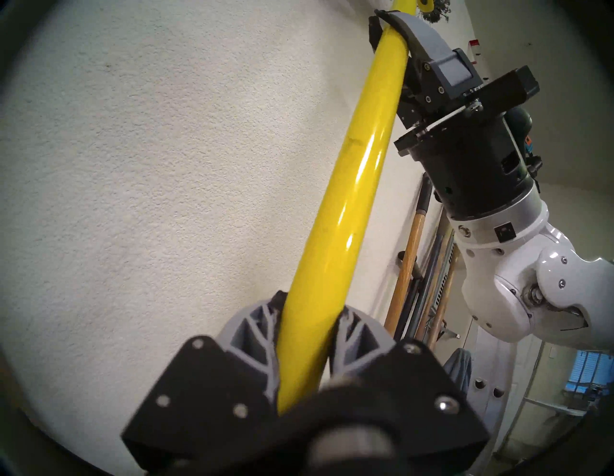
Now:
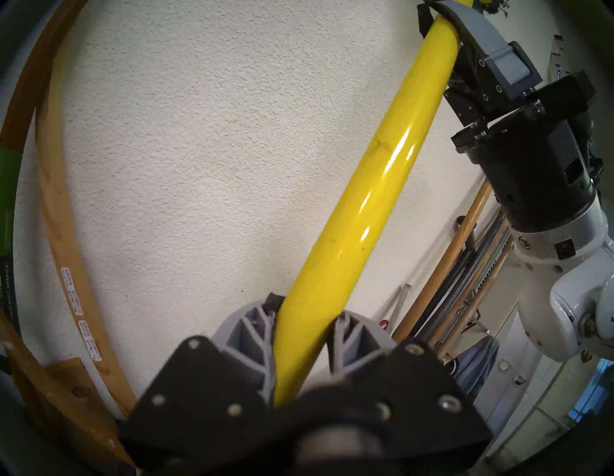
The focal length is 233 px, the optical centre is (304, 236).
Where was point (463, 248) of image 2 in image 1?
[411, 278]
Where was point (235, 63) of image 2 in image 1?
[123, 180]
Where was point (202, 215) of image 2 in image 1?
[121, 346]
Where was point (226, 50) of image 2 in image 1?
[110, 169]
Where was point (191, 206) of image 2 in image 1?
[108, 340]
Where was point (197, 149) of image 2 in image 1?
[99, 281]
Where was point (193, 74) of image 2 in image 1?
[78, 204]
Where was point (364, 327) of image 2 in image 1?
on the gripper
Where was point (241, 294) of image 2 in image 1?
hidden
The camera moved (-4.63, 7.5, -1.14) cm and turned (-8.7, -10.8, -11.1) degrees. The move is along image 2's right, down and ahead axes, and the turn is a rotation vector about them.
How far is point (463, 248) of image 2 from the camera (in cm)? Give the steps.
In image 1: (411, 278)
Lens distortion: too large to triangulate
Depth by eye: about 81.9 cm
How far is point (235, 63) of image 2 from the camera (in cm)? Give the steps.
In image 1: (123, 180)
Lens distortion: too large to triangulate
Depth by eye: about 24.0 cm
